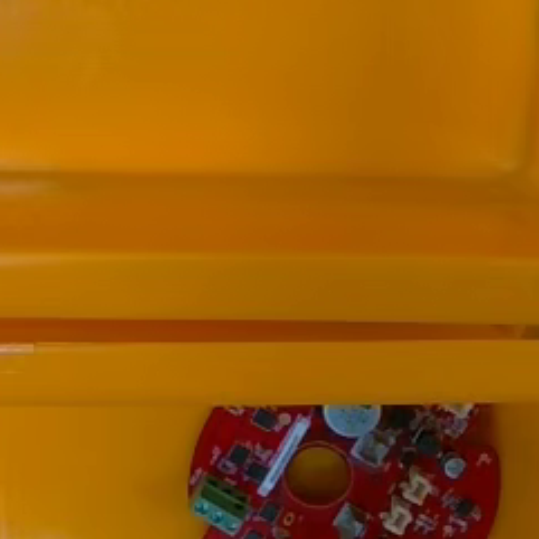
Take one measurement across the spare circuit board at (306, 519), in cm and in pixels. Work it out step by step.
Actual size ≈ 8.8 cm
Edges: (200, 519), (495, 519)
Size in the image = 495 - 200 = 295 px
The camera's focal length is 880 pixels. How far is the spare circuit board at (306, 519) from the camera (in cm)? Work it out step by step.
Distance = focal length × actual size / size in the image = 880 × 8.8 / 295 = 26.3 cm
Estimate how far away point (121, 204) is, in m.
0.226
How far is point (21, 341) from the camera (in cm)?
19.0
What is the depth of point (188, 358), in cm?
19.0
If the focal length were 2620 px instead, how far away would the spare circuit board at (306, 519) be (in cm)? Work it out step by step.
Distance = focal length × actual size / size in the image = 2620 × 8.8 / 295 = 78.2 cm
